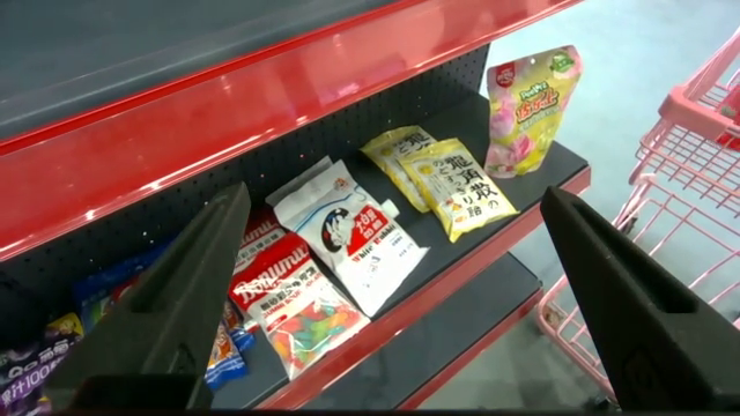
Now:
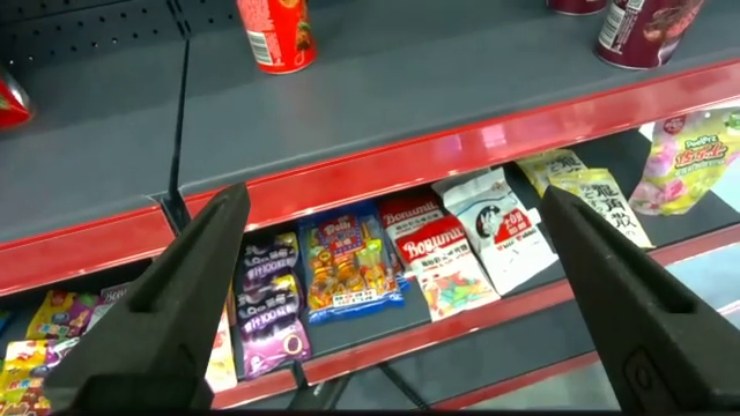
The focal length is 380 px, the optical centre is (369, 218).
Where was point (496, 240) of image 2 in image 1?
[350, 251]
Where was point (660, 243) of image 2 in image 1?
[523, 206]
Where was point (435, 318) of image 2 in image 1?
[293, 374]
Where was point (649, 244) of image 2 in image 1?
[513, 210]
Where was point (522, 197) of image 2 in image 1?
[371, 189]
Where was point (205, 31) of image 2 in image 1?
out of view
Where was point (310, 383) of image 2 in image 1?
out of view
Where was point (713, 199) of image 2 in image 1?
[557, 148]
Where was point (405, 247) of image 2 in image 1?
[236, 291]
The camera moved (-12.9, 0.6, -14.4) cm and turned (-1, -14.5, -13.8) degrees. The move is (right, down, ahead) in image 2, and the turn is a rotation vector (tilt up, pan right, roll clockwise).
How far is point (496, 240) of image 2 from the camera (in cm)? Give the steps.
In image 1: (350, 251)
Lens distortion: small
Corrected for the turn = (350, 251) rotated by (1, 14.5, 13.8) degrees = (440, 251)
Shift in x = 440 - 496 = -56 px
Pixels from centre = 440 - 369 = 71 px
Depth = (focal length * move right - pixels from centre * move ahead) / shift = (380 * (-12.9) - 71 * (-14.4)) / (-56) = (-4902 - (-1022.4)) / (-56) = -3879.6 / (-56) = 69.3 cm
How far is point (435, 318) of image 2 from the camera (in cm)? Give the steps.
In image 1: (293, 374)
Lens distortion: small
Corrected for the turn = (293, 374) rotated by (1, 14.5, 13.8) degrees = (357, 351)
Shift in x = 357 - 435 = -78 px
Pixels from centre = 357 - 369 = -12 px
Depth = (focal length * move right - pixels from centre * move ahead) / shift = (380 * (-12.9) - (-12) * (-14.4)) / (-78) = (-4902 - 172.8) / (-78) = -5074.8 / (-78) = 65.1 cm
